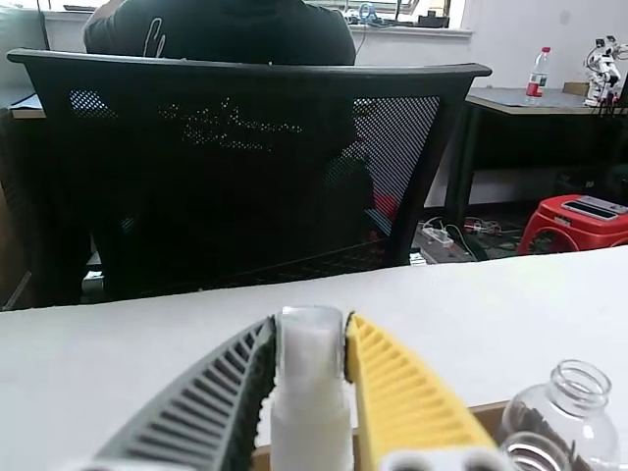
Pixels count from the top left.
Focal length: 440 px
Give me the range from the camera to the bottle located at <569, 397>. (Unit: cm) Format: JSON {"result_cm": 17.2}
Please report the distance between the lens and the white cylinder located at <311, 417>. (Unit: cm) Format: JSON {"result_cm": 12.7}
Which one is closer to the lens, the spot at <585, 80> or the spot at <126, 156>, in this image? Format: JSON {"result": "spot at <126, 156>"}
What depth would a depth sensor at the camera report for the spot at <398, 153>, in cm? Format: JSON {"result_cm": 58.3}
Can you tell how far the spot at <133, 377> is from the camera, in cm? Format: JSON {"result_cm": 33.0}
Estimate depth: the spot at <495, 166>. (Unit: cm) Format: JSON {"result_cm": 224.2}
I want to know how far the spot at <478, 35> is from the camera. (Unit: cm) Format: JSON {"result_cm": 211.6}
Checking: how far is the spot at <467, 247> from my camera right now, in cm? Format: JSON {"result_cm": 209.6}
